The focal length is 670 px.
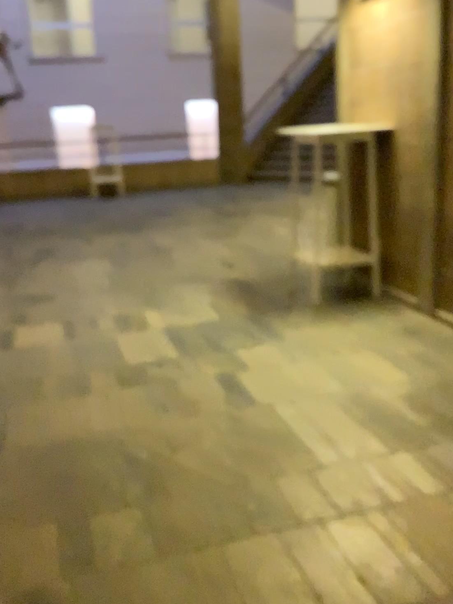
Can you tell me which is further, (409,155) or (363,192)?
(363,192)

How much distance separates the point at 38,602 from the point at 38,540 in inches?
11.3

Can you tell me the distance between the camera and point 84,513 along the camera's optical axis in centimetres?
237

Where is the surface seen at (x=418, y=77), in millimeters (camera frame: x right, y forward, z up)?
(1147, 3971, 1338)

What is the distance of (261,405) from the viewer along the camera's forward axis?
315 cm

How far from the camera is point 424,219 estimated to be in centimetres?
411

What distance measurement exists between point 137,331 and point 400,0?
2600 millimetres

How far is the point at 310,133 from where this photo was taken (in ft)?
14.5

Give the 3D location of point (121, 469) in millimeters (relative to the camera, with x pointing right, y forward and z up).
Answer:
(-406, 2635, -653)

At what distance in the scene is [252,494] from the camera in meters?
2.43

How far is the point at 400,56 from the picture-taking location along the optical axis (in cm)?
413

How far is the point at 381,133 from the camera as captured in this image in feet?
14.8

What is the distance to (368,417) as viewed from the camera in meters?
2.97

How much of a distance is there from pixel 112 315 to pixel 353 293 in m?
1.70

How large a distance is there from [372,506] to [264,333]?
1.88m

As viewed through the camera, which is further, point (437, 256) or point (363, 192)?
point (363, 192)

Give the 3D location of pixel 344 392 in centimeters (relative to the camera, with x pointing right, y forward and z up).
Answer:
(56, 323, -43)

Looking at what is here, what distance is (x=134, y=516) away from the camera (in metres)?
2.33

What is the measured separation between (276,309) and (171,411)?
1634 millimetres

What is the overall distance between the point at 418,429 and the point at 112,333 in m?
2.11
